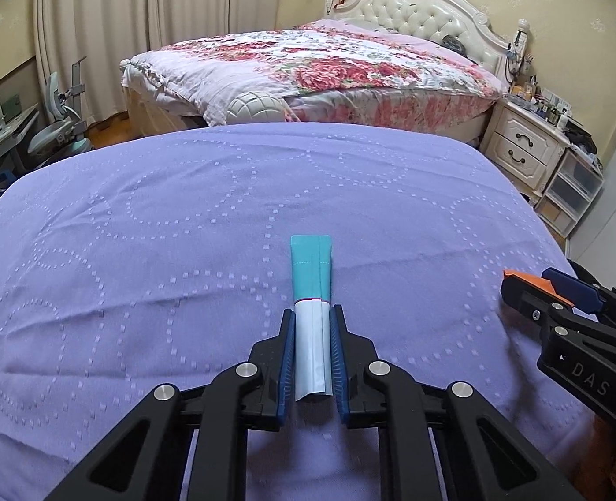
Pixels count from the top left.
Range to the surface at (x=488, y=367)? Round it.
12 cm
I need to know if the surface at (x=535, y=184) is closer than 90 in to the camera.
yes
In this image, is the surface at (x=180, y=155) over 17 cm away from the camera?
yes
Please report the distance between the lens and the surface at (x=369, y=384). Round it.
7 cm
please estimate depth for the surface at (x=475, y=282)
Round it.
16 cm
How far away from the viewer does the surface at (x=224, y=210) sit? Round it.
19 cm
